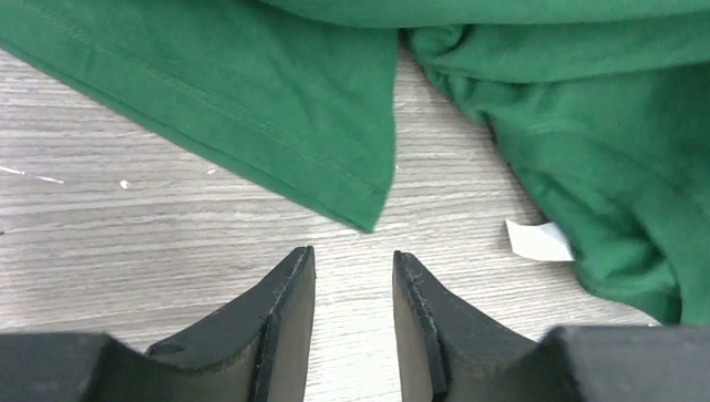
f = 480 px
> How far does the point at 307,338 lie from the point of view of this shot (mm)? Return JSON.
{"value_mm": 123}
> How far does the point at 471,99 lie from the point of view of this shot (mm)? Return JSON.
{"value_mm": 235}
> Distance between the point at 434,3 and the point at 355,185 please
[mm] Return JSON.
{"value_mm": 91}
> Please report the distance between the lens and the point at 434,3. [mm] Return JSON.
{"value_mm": 200}
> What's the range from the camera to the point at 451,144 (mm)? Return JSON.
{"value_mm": 263}
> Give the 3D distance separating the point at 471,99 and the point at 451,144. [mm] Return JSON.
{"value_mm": 34}
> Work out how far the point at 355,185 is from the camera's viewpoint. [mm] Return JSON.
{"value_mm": 239}
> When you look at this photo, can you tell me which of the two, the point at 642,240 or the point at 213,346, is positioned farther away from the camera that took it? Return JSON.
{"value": "point at 642,240"}
